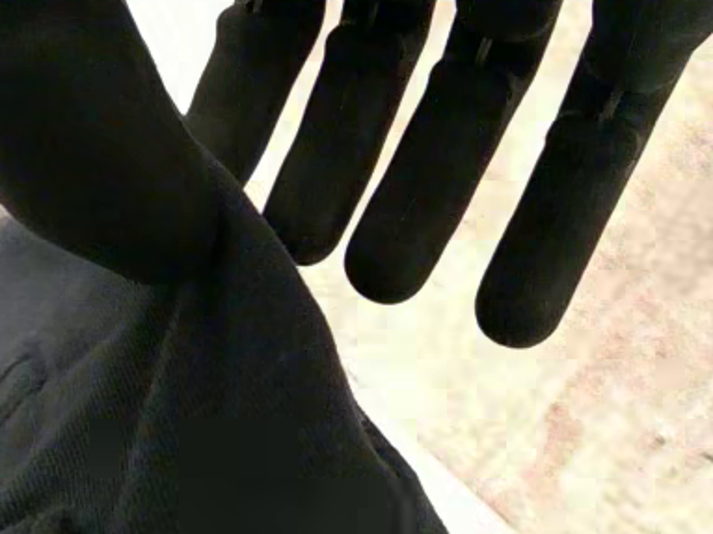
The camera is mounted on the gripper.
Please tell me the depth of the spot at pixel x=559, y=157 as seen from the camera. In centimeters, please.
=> ~12.8 cm.
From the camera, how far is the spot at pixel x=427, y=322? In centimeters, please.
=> ~76.8 cm.
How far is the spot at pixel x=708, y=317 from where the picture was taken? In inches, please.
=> ~24.9 in.
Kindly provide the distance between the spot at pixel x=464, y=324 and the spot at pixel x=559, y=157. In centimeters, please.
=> ~62.7 cm.
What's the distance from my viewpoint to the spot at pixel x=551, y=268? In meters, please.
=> ~0.129 m.
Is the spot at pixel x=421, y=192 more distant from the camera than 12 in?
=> No.
